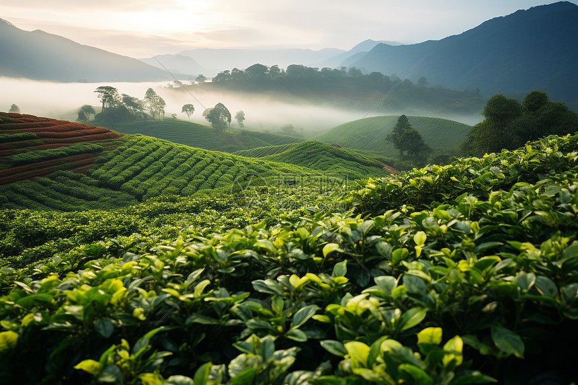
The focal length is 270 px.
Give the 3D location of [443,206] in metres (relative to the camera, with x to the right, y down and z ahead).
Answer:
(1.05, 0.10, 1.87)

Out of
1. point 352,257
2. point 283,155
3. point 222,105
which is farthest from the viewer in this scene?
point 222,105

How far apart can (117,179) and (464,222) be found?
74.0ft

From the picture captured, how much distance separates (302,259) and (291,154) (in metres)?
35.8

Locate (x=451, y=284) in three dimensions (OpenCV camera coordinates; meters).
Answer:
(0.61, 0.34, 1.02)

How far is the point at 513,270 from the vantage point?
109 cm

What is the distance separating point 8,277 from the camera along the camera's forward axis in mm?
2578

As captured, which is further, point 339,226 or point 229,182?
point 229,182

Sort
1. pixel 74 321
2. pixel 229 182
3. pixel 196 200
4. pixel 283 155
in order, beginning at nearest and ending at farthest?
pixel 74 321
pixel 196 200
pixel 229 182
pixel 283 155

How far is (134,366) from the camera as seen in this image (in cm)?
92

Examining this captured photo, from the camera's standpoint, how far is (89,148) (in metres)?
23.0

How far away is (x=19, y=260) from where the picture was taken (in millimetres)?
5547

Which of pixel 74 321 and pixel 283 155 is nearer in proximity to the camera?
pixel 74 321

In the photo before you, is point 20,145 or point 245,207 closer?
point 245,207

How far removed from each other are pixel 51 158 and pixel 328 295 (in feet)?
87.9

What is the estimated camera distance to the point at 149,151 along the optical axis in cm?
2473

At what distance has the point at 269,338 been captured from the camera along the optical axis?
3.17ft

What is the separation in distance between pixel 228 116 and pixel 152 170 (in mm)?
58983

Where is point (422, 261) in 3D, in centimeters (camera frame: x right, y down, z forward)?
(64, 33, 130)

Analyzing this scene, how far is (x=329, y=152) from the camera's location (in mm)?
35125

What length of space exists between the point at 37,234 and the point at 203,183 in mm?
12849

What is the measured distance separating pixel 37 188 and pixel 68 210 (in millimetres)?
4152

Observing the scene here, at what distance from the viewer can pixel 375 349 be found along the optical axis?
0.84 m
